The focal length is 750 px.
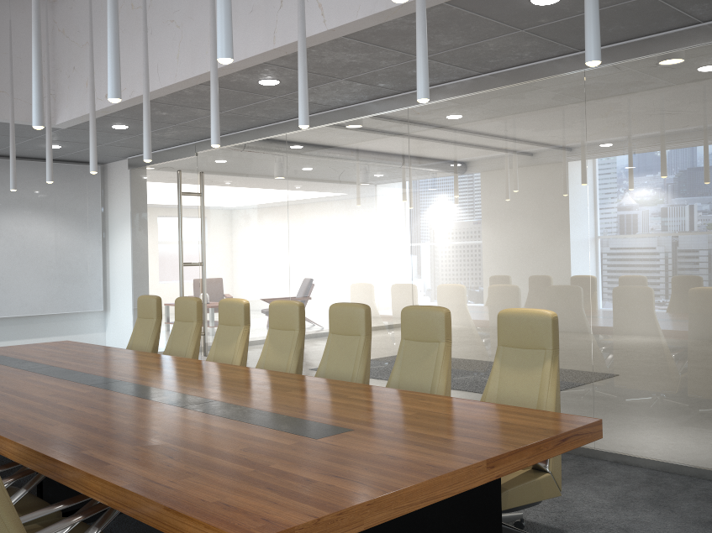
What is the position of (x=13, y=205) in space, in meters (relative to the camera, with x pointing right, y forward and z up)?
(-5.37, 11.53, 0.96)

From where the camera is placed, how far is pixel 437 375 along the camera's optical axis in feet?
17.4

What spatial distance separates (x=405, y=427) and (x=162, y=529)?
1494 millimetres

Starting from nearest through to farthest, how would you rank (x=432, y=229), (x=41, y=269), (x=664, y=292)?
1. (x=664, y=292)
2. (x=432, y=229)
3. (x=41, y=269)

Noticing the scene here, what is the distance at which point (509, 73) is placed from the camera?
695 centimetres

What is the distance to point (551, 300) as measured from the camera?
6742 mm

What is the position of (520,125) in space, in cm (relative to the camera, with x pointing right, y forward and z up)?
(152, 691, 131)

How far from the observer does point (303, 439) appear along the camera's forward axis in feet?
11.9

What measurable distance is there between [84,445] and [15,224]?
9.06 meters

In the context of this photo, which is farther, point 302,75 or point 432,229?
point 432,229

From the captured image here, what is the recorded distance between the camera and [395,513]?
9.20 ft

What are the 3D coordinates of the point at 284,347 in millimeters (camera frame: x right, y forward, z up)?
(-629, 6552, -716)

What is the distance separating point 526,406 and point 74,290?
9.37 meters

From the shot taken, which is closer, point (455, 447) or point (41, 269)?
point (455, 447)

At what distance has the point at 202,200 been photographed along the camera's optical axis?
10614 millimetres

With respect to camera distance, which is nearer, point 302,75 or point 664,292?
point 302,75

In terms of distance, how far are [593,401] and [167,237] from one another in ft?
23.1

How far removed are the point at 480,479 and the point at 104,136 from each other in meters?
8.29

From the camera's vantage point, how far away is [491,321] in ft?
23.6

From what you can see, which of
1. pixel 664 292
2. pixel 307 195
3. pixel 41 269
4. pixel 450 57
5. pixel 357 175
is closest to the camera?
pixel 664 292

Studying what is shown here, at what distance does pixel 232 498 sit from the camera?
9.03 ft

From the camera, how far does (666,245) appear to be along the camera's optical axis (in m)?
6.02

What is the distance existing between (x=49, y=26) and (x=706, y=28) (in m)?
7.27
